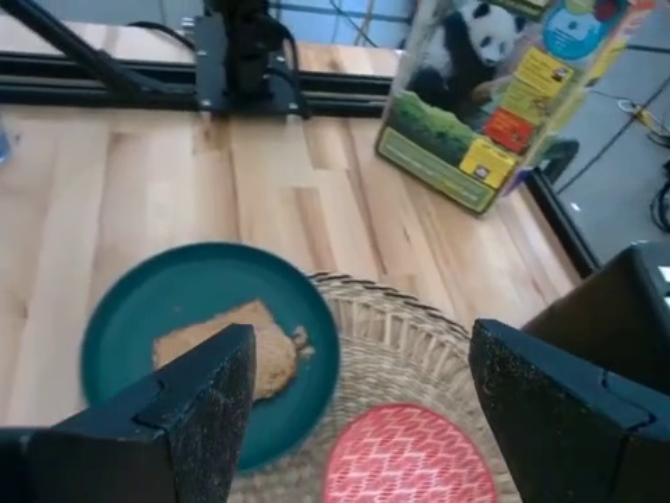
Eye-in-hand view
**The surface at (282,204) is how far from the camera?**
50 centimeters.

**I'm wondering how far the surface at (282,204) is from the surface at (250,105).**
15 centimeters.

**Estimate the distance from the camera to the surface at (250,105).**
56 centimeters.

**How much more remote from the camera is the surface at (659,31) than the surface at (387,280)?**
296 centimeters.

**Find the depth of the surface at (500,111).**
47 centimeters.

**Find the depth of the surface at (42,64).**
52 centimeters.

